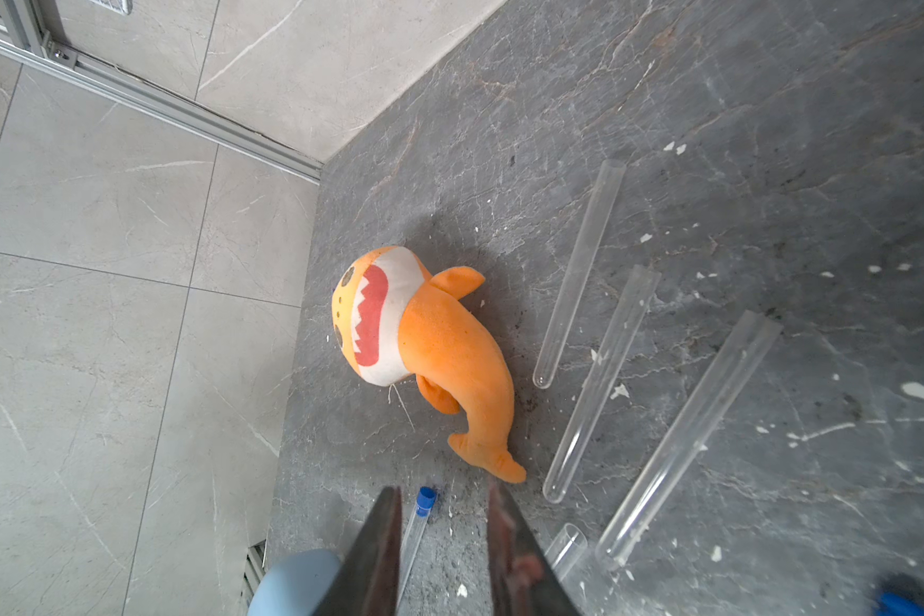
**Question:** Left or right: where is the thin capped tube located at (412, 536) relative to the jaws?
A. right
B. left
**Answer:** B

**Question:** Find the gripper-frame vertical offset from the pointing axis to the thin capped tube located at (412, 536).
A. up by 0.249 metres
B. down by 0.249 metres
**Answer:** B

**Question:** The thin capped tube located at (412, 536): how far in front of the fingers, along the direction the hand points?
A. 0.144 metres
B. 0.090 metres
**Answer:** A

